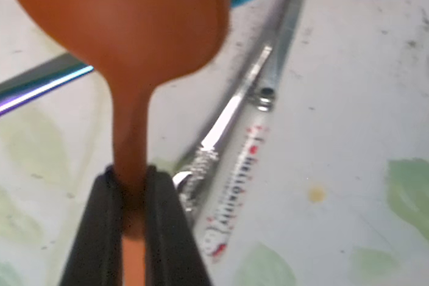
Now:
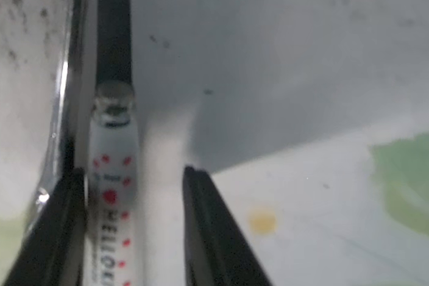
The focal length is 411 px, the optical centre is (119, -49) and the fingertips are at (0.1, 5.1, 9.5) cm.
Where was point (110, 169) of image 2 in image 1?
[259, 134]
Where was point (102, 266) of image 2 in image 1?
[230, 192]
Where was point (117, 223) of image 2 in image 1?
[250, 166]
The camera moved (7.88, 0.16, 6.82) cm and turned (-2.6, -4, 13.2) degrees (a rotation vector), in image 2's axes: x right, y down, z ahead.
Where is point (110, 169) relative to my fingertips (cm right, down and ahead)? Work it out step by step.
Match in image 1: (259, 134)
Lens distortion: small
Corrected for the turn = (259, 134) rotated by (2.6, 4, -13.2) degrees = (326, 77)
Shift in x = 326 − 110 = 216 px
Pixels from centre = 326 − 119 = 207 px
Depth = (focal length × move right − pixels from centre × move ahead) / shift = (411 × 7.88 − 207 × 6.82) / 216 = (3238.68 − 1411.74) / 216 = 1826.94 / 216 = 8.5 cm
Right of the camera ≈ -0.2 cm
Down from the camera ≈ 4.2 cm
Offset = (right, down, depth) − fingertips = (-0.2, 4.2, 8.5) − (0.1, 5.1, 9.5) = (-0.3, -0.9, -1.0) cm
Between the fingers? maybe
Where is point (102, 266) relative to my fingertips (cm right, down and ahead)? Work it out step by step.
Match in image 1: (230, 192)
Lens distortion: small
Corrected for the turn = (230, 192) rotated by (2.6, 4, -13.2) degrees = (309, 139)
Shift in x = 309 − 102 = 207 px
Pixels from centre = 309 − 119 = 190 px
Depth = (focal length × move right − pixels from centre × move ahead) / shift = (411 × 7.88 − 190 × 6.82) / 207 = (3238.68 − 1295.8) / 207 = 1942.88 / 207 = 9.4 cm
Right of the camera ≈ -0.4 cm
Down from the camera ≈ 6.7 cm
Offset = (right, down, depth) − fingertips = (-0.4, 6.7, 9.4) − (0.1, 5.1, 9.5) = (-0.5, 1.6, -0.1) cm
Between the fingers? maybe
